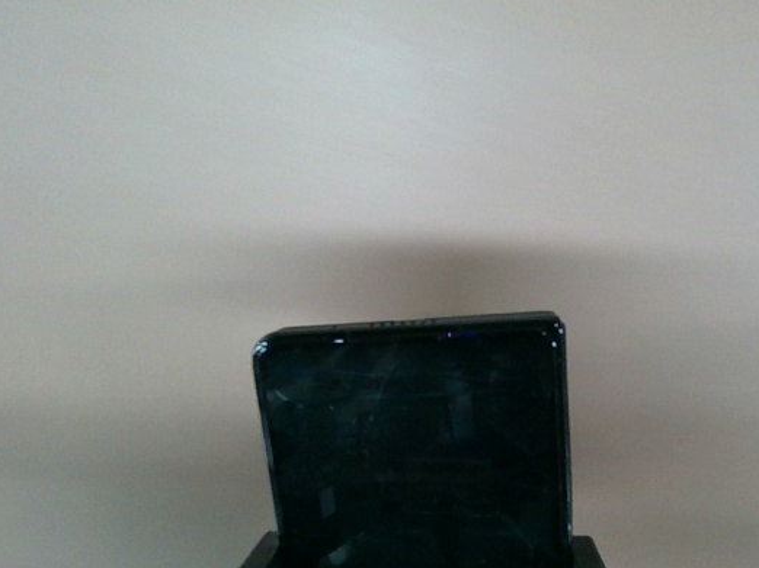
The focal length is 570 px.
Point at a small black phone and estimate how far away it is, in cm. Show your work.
Pixel: (419, 437)
Endpoints: (277, 514), (570, 496)
Size in the image = sqrt((570 - 277)^2 + (514 - 496)^2) = 294 px
Real size: about 7.1 cm
Depth = focal length * real size / size in the image = 570 * 7.1 / 294 = 13.8 cm
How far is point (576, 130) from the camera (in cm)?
23.0
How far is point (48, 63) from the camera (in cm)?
20.8
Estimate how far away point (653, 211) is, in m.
0.242
